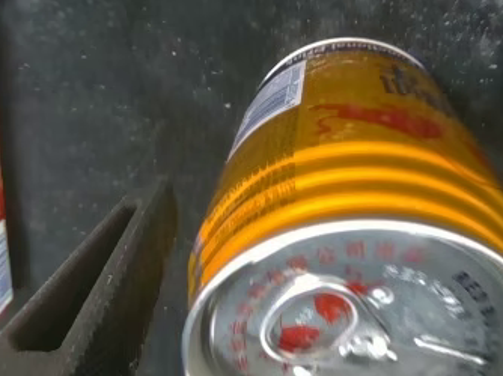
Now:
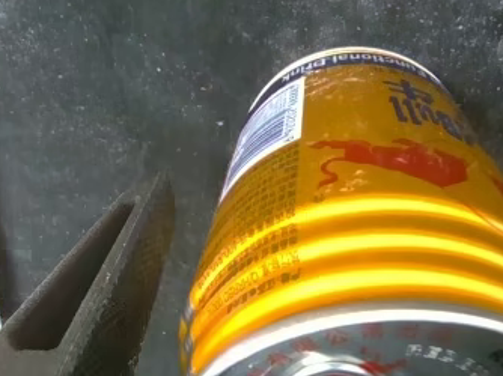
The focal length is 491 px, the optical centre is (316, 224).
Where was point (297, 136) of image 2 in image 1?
[297, 102]
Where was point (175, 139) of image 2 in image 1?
[185, 118]
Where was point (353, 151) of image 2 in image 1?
[345, 111]
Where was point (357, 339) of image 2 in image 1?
[342, 257]
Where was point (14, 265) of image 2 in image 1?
[28, 236]
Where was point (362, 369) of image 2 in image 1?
[346, 288]
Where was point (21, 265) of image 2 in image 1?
[35, 237]
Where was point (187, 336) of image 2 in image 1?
[196, 264]
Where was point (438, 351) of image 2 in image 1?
[411, 272]
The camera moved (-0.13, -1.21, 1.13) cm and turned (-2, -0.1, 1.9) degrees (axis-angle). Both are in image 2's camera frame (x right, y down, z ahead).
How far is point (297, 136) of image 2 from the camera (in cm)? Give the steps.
In image 1: (297, 102)
Lens distortion: small
Corrected for the turn = (297, 102) rotated by (2, 0.1, -1.9) degrees = (293, 84)
Parallax in y = 84 - 136 = -52 px
Pixels from centre = 84 - 224 = -140 px
Depth = (focal length · move down - pixels from centre · move ahead) / parallax = (491 · (-1.21) - (-140) · 1.13) / (-52) = (-594.11 - (-158.2)) / (-52) = -435.91 / (-52) = 8.4 cm
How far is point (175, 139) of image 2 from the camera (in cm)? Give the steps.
In image 1: (185, 118)
Lens distortion: small
Corrected for the turn = (185, 118) rotated by (2, 0.1, -1.9) degrees = (181, 104)
Parallax in y = 104 - 139 = -35 px
Pixels from centre = 104 - 224 = -120 px
Depth = (focal length · move down - pixels from centre · move ahead) / parallax = (491 · (-1.21) - (-120) · 1.13) / (-35) = (-594.11 - (-135.6)) / (-35) = -458.51 / (-35) = 13.1 cm
